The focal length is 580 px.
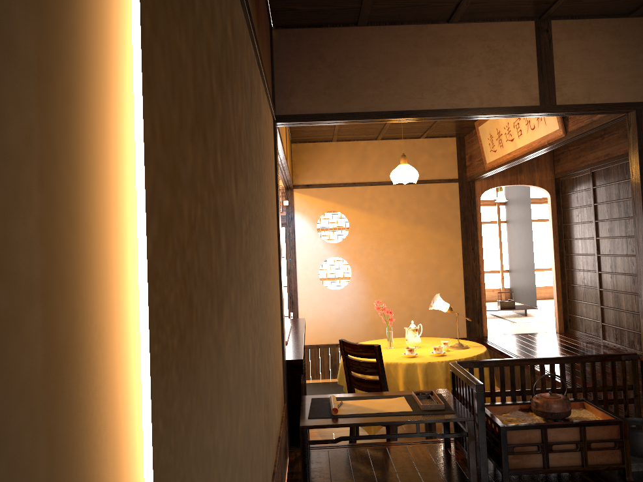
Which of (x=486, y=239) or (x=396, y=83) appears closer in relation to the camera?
(x=396, y=83)

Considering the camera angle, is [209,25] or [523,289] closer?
[209,25]

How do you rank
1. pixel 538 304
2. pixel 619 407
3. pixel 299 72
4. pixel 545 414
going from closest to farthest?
pixel 545 414
pixel 299 72
pixel 619 407
pixel 538 304

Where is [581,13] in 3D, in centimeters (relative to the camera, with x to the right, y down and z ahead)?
(161, -141, 354)

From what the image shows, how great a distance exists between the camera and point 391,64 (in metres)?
3.58

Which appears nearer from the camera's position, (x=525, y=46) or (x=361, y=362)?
(x=525, y=46)

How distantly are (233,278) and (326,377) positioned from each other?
20.5 feet

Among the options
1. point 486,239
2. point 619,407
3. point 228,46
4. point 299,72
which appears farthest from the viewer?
point 486,239

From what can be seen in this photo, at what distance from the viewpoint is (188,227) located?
2.91 feet

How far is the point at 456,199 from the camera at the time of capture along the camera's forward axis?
24.5ft

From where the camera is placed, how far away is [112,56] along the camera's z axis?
0.76 meters

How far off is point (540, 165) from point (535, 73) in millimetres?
4198

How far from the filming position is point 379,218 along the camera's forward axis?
746cm

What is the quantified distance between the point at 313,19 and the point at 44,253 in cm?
323

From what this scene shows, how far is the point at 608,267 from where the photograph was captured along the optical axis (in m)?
6.35

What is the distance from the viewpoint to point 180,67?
0.87m

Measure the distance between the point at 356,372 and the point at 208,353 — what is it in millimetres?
3419

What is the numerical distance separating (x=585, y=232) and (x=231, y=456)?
660 centimetres

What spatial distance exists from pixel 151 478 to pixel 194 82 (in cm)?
321

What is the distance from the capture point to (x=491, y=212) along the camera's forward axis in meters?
16.0

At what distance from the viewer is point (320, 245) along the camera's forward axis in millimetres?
7434

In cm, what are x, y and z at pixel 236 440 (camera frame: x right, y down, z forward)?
(-19, 46, 134)

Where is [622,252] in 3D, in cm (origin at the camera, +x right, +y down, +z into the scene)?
(314, 12, 604)
